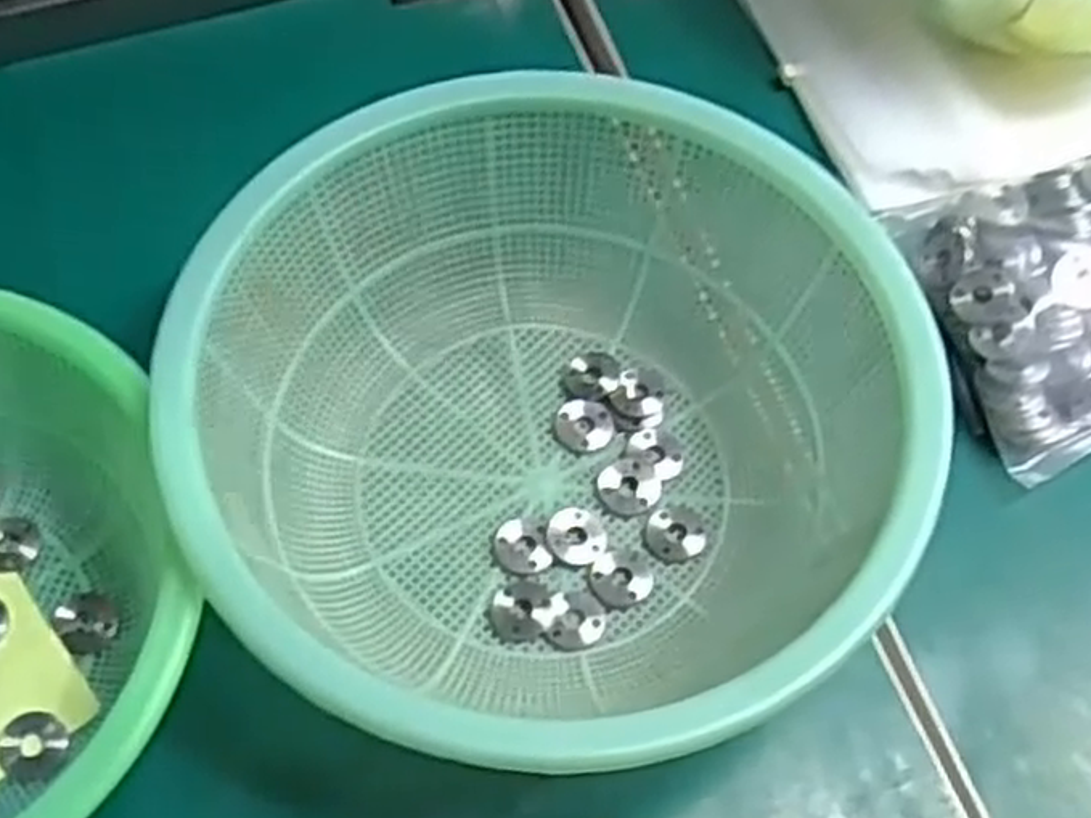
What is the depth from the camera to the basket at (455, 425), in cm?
31.2
